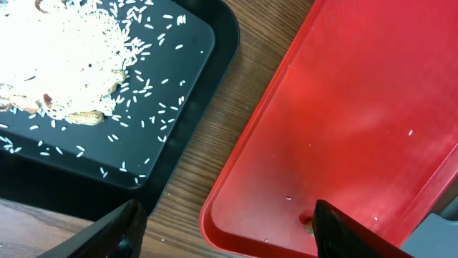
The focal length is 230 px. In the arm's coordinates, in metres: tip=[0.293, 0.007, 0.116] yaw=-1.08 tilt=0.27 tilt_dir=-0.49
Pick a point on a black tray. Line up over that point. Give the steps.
Black tray: at (39, 185)
Spot straight below the gripper: (197, 124)
Offset right in the picture ≈ -0.125 m
Offset up in the picture ≈ -0.035 m
Picture right, in the arm's axes = (cos(yaw), sin(yaw)) = (cos(-1.08), sin(-1.08)) = (0.471, -0.882)
Picture up, in the arm's axes = (-sin(yaw), cos(yaw)) = (0.882, 0.471)
Move = offset right · picture right + offset up · picture up = -0.125 · (0.471, -0.882) + (-0.035) · (0.882, 0.471) = (-0.090, 0.094) m
New position = tip + move = (0.293, 0.007) + (-0.090, 0.094) = (0.203, 0.101) m
Distance to move = √((-0.090)² + 0.094²) = 0.130 m
Lined up to begin with (within 0.02 m)? 0.130 ≥ 0.02, so no
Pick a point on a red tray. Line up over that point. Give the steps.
Red tray: at (348, 140)
Spot straight below the gripper: (197, 124)
Offset right in the picture ≈ 0.168 m
Offset up in the picture ≈ -0.027 m
Picture right, in the arm's axes = (cos(yaw), sin(yaw)) = (cos(-1.08), sin(-1.08)) = (0.471, -0.882)
Picture up, in the arm's axes = (-sin(yaw), cos(yaw)) = (0.882, 0.471)
Move = offset right · picture right + offset up · picture up = 0.168 · (0.471, -0.882) + (-0.027) · (0.882, 0.471) = (0.055, -0.161) m
New position = tip + move = (0.293, 0.007) + (0.055, -0.161) = (0.348, -0.154) m
Distance to move = √(0.055² + (-0.161)²) = 0.170 m
Lined up to begin with (within 0.02 m)? 0.170 ≥ 0.02, so no
